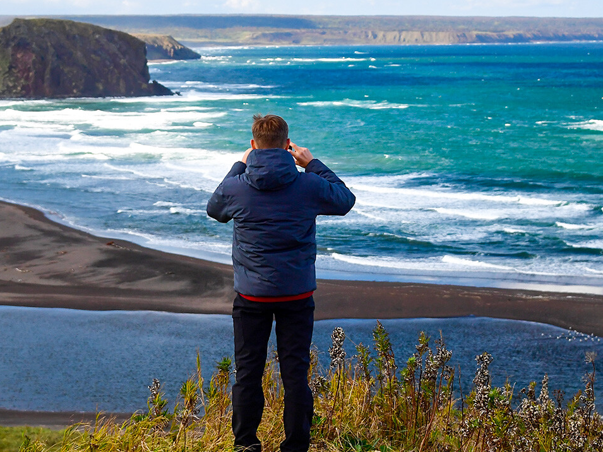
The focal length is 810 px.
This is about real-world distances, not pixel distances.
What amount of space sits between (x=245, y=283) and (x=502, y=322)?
38.1 feet

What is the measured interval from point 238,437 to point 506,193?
26.4 m

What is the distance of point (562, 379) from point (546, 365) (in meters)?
0.71

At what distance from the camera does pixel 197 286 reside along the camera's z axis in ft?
57.5

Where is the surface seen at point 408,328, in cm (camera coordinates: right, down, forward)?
(199, 192, 1510)

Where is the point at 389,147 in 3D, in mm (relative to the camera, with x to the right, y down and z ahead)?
(4669, -4143, 43119)

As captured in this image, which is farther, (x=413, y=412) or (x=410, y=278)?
(x=410, y=278)

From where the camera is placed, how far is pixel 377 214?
26396mm

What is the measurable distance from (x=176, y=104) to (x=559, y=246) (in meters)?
52.7

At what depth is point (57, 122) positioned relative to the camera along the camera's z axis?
176 feet

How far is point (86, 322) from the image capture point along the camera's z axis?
50.2ft

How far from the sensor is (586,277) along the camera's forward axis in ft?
62.1

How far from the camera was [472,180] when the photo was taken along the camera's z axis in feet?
108

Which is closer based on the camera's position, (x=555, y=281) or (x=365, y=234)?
(x=555, y=281)

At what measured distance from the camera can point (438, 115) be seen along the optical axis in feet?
197

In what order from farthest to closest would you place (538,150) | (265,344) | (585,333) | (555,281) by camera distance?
(538,150), (555,281), (585,333), (265,344)

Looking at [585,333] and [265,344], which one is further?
[585,333]

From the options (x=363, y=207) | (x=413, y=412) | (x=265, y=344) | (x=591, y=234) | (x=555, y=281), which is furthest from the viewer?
(x=363, y=207)

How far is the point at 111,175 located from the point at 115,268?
15.1m

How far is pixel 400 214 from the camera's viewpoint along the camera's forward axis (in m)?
26.3

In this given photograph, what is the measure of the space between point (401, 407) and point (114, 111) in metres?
59.9

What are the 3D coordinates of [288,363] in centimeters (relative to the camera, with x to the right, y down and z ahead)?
(-8, 82, 477)

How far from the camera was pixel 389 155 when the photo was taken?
1587 inches
